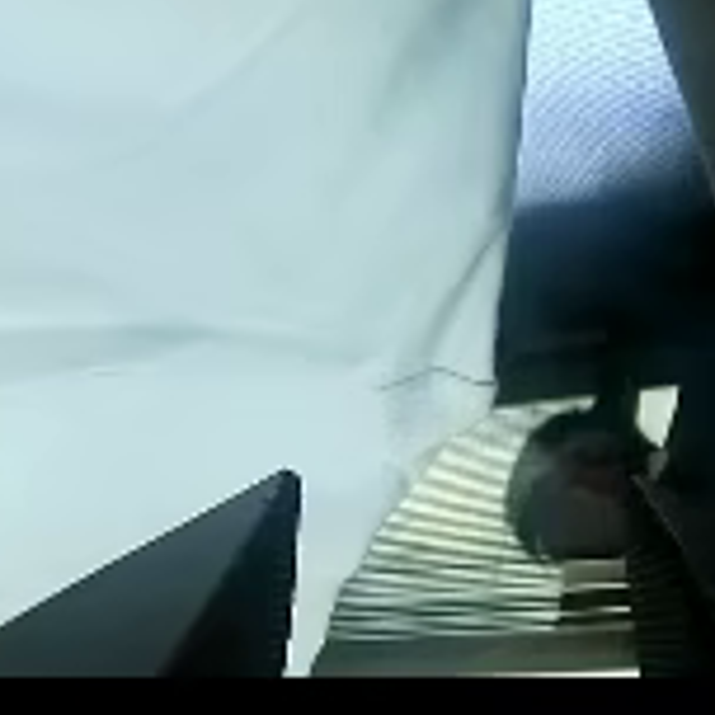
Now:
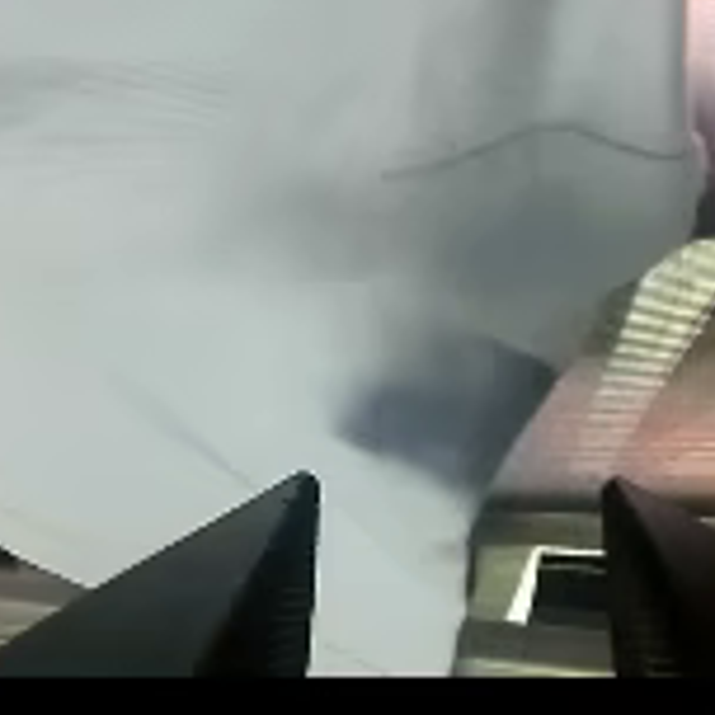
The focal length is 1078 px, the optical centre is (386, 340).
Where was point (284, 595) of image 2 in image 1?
on the gripper
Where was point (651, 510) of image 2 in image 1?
on the gripper
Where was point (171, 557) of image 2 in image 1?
on the gripper
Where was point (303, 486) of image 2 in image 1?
on the gripper
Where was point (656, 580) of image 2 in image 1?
on the gripper
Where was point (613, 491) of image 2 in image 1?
on the gripper
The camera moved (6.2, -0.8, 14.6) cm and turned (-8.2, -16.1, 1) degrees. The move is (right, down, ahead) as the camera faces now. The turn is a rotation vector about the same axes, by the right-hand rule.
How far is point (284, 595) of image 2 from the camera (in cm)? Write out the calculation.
Match in image 1: it moves with the camera, so can't triangulate
Depth ≈ 14.5 cm
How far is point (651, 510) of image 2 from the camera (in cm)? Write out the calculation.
Match in image 1: it moves with the camera, so can't triangulate
Depth ≈ 14.6 cm
